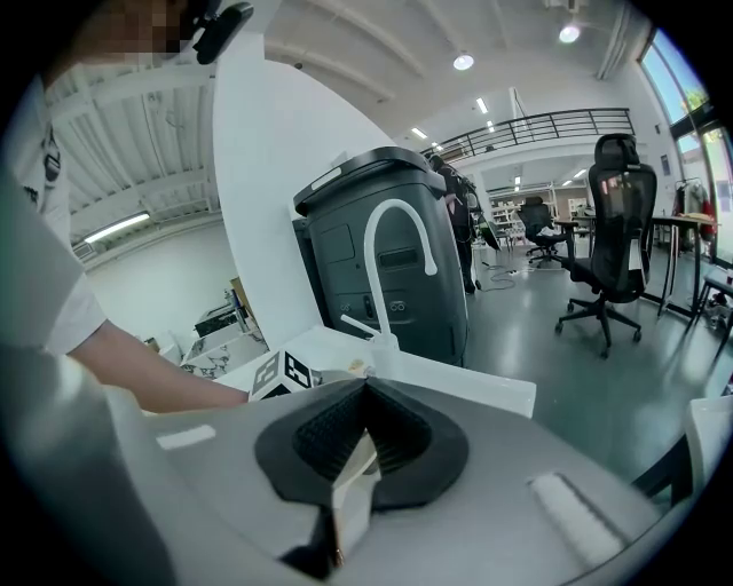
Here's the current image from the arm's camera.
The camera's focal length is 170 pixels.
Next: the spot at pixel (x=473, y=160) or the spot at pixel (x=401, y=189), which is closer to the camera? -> the spot at pixel (x=401, y=189)
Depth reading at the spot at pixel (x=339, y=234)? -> 56.5 cm
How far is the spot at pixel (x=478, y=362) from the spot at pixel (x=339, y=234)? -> 111.0 cm
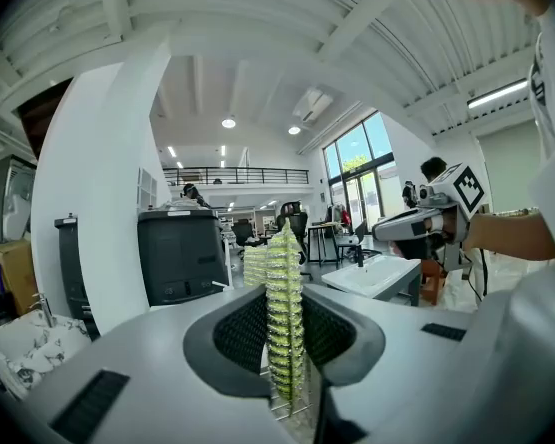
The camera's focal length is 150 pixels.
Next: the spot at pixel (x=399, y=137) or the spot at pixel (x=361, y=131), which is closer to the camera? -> the spot at pixel (x=399, y=137)
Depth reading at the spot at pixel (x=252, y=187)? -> 579.5 cm
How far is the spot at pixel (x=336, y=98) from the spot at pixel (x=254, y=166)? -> 404.3 cm
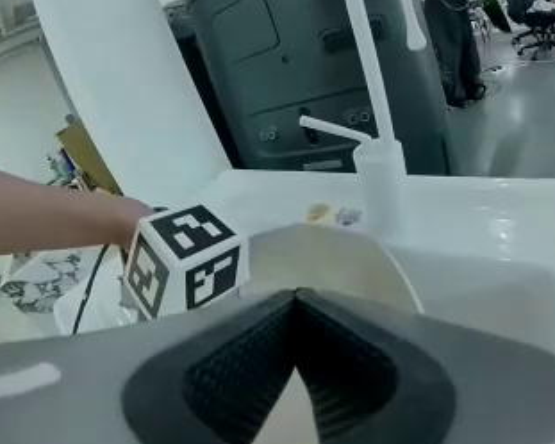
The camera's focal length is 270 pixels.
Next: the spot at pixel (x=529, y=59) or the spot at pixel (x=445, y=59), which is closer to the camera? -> the spot at pixel (x=445, y=59)
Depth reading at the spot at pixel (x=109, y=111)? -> 50.1 cm
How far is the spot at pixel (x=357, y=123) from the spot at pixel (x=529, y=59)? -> 270.6 cm
